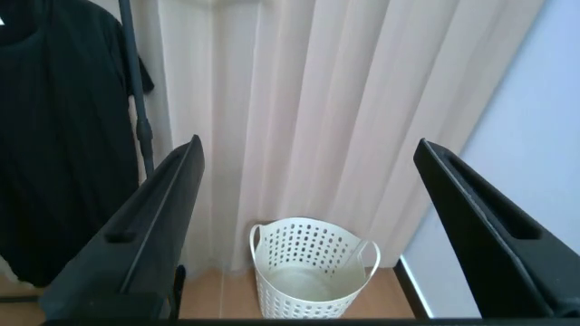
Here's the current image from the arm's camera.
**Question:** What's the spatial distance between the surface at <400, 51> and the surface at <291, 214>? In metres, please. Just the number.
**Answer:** 0.738

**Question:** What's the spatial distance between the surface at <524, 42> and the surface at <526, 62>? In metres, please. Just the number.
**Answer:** 0.064

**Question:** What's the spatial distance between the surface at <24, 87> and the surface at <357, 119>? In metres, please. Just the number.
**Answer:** 0.880

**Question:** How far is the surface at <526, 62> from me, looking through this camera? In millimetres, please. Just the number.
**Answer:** 882

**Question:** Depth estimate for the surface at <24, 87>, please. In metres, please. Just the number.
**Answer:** 0.636

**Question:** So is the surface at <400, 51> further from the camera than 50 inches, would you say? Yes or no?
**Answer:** no

